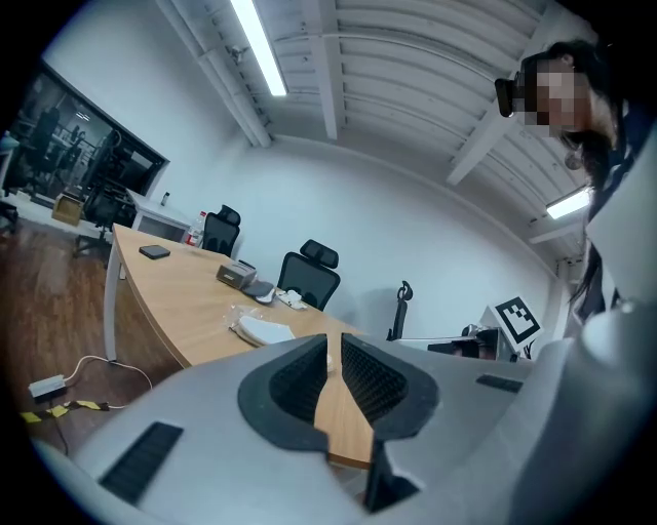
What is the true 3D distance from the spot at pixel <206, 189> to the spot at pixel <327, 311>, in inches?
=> I'd say 109.6 inches.
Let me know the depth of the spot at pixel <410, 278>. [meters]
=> Close to 1.650 meters.
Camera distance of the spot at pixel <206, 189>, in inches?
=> 83.3 inches from the camera.
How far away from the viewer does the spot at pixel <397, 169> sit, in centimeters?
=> It's about 179.7 centimeters away.
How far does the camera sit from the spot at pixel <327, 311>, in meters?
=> The camera is 1.677 meters from the spot at pixel <327, 311>.
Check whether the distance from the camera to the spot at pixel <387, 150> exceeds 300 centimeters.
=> nope
